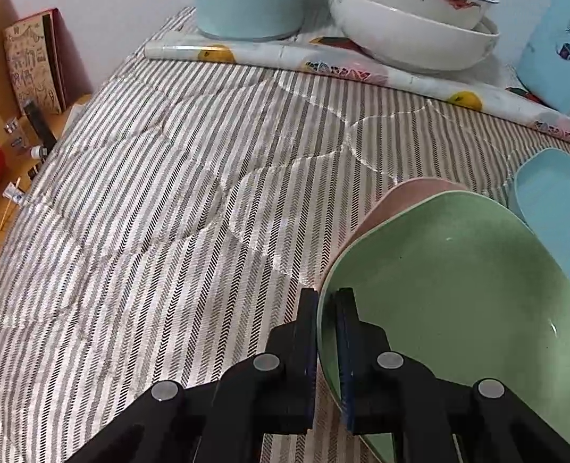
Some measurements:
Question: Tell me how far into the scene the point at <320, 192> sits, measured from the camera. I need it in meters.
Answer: 0.215 m

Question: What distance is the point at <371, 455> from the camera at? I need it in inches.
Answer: 5.2 in

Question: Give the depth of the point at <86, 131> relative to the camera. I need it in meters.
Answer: 0.241 m

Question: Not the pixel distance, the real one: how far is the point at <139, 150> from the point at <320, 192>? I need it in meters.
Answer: 0.142 m

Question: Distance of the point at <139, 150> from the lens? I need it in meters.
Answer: 0.230 m

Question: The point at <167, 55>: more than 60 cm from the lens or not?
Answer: No

